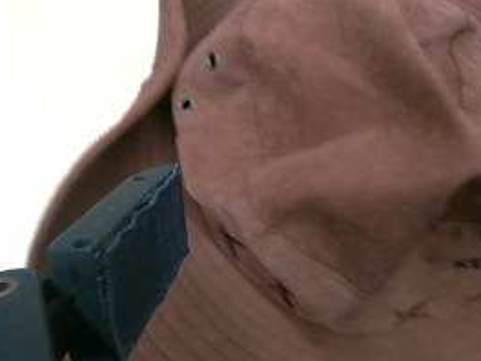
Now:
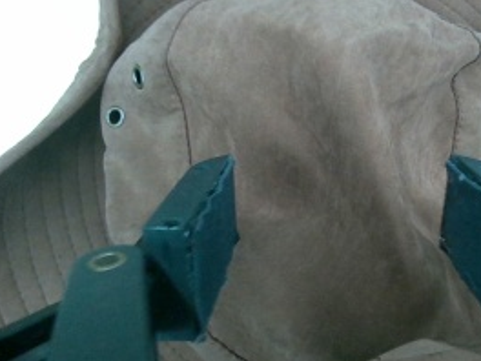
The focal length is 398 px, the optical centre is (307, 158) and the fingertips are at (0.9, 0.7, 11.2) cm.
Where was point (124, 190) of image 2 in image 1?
[198, 160]
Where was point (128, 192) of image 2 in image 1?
[202, 161]
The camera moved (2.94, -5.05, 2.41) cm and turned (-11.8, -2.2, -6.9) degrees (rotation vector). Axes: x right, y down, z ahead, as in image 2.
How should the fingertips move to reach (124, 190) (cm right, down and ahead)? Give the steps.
Match in image 1: (198, 160)
Lens distortion: small
With the camera's turn undone = (198, 160) rotated by (11.8, 2.2, 6.9) degrees = (217, 65)
Shift in y = 65 - 190 = -125 px
Pixels from centre = 65 - 158 = -93 px
Depth = (focal length · move down - pixels from centre · move ahead) / shift = (398 · (-5.05) - (-93) · 2.41) / (-125) = (-2009.9 - (-224.13)) / (-125) = -1785.77 / (-125) = 14.3 cm
Right of the camera = (x - centre x) · depth / focal length = (124 - 307) · 14.3 / 398 = -6.6 cm
Down from the camera = (y - centre y) · depth / focal length = (190 - 158) · 14.3 / 398 = 1.1 cm
Offset = (right, down, depth) - fingertips = (-6.6, 1.1, 14.3) - (0.9, 0.7, 11.2) = (-7.5, 0.4, 3.1) cm
Between the fingers? no
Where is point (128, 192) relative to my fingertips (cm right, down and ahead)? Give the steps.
Match in image 1: (202, 161)
Lens distortion: small
With the camera's turn undone = (202, 161) rotated by (11.8, 2.2, 6.9) degrees = (221, 66)
Shift in y = 66 - 192 = -126 px
Pixels from centre = 66 - 158 = -92 px
Depth = (focal length · move down - pixels from centre · move ahead) / shift = (398 · (-5.05) - (-92) · 2.41) / (-126) = (-2009.9 - (-221.72)) / (-126) = -1788.18 / (-126) = 14.2 cm
Right of the camera = (x - centre x) · depth / focal length = (128 - 307) · 14.2 / 398 = -6.4 cm
Down from the camera = (y - centre y) · depth / focal length = (192 - 158) · 14.2 / 398 = 1.2 cm
Offset = (right, down, depth) - fingertips = (-6.4, 1.2, 14.2) - (0.9, 0.7, 11.2) = (-7.3, 0.5, 3.0) cm
Between the fingers? no
